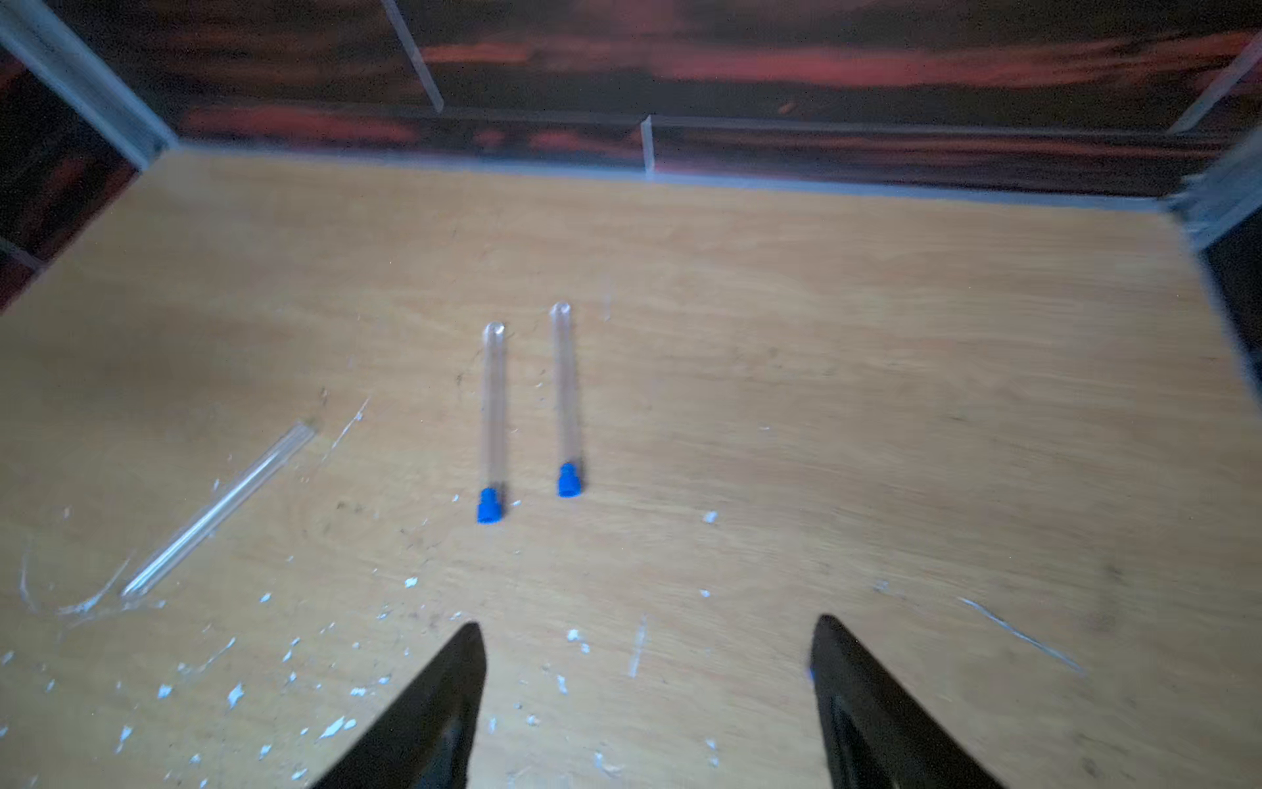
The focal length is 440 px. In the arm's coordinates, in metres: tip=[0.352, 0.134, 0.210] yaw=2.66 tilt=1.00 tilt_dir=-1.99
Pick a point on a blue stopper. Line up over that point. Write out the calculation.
Blue stopper: pixel (567, 486)
Where the gripper would land: (670, 662)
Offset right in the image ≈ -0.068 m
Offset up in the image ≈ 0.099 m
Image right, in the arm's axes = (cos(yaw), sin(yaw)) = (cos(2.66), sin(2.66)) = (-0.886, 0.463)
Image up, in the arm's axes = (-sin(yaw), cos(yaw)) = (-0.463, -0.886)
Move = offset right · image right + offset up · image up = -0.068 · (-0.886, 0.463) + 0.099 · (-0.463, -0.886) = (0.014, -0.119) m
Goal = tip + move = (0.352, 0.134) + (0.014, -0.119) = (0.366, 0.015) m
Length of the move = √(0.014² + (-0.119)²) = 0.120 m
Lined up to begin with (within 0.02 m)? 0.120 ≥ 0.02, so no
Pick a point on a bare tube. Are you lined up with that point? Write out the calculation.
Bare tube: pixel (247, 483)
Where the gripper would land: (670, 662)
Offset right in the image ≈ -0.331 m
Offset up in the image ≈ 0.111 m
Image right, in the arm's axes = (cos(yaw), sin(yaw)) = (cos(2.66), sin(2.66)) = (-0.886, 0.463)
Image up, in the arm's axes = (-sin(yaw), cos(yaw)) = (-0.463, -0.886)
Move = offset right · image right + offset up · image up = -0.331 · (-0.886, 0.463) + 0.111 · (-0.463, -0.886) = (0.242, -0.252) m
Goal = tip + move = (0.352, 0.134) + (0.242, -0.252) = (0.594, -0.118) m
Length of the move = √(0.242² + (-0.252)²) = 0.349 m
Lined up (within 0.02 m)? 0.349 ≥ 0.02, so no
